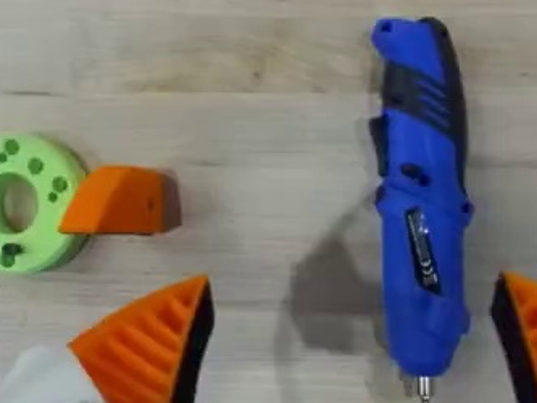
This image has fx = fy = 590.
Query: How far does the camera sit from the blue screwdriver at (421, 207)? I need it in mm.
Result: I'd estimate 323 mm.
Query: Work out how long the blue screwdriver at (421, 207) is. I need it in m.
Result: About 0.199 m.
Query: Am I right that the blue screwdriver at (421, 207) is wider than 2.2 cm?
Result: Yep
